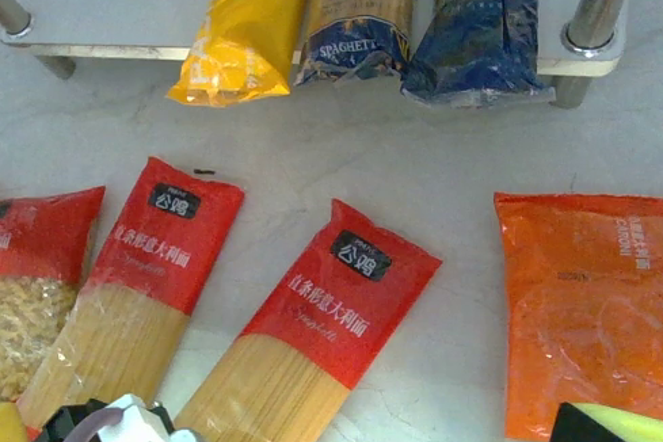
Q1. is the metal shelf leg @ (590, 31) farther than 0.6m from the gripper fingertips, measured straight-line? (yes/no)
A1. No.

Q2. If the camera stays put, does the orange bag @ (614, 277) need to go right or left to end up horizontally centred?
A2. Left.

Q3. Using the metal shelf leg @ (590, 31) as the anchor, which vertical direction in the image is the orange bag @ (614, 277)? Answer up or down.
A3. Down.

